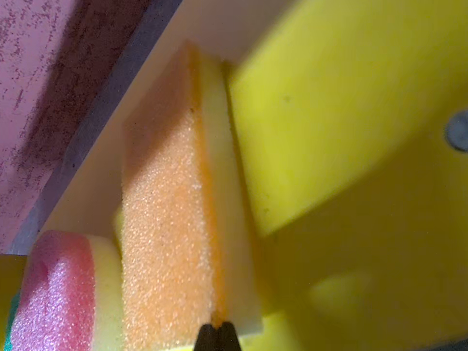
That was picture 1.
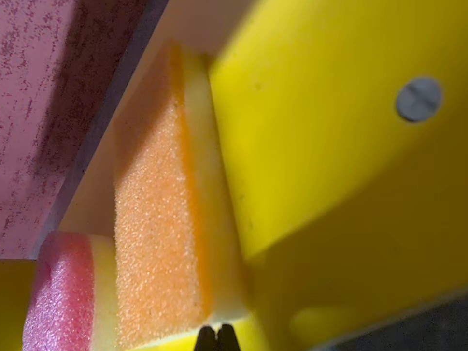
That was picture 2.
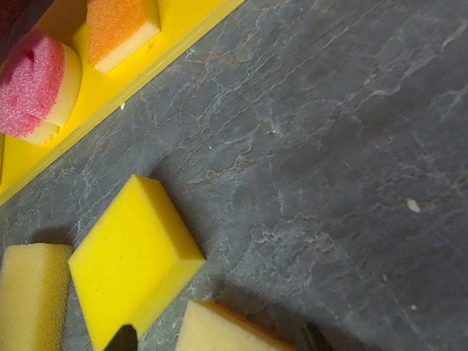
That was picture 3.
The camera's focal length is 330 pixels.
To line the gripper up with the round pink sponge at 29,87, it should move 16.0 cm to the left and 0.8 cm up.
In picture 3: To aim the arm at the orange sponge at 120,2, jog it 7.2 cm to the left and 7.3 cm up.
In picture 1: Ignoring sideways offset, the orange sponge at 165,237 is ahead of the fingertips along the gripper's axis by 4.3 cm.
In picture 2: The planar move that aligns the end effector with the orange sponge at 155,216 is 2.1 cm to the left and 0.7 cm up.
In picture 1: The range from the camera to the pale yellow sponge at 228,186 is 12.7 cm.
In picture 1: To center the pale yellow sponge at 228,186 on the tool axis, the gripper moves 0.9 cm to the right and 2.1 cm up.
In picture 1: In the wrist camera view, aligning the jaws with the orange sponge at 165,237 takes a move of 1.7 cm to the left and 0.1 cm up.
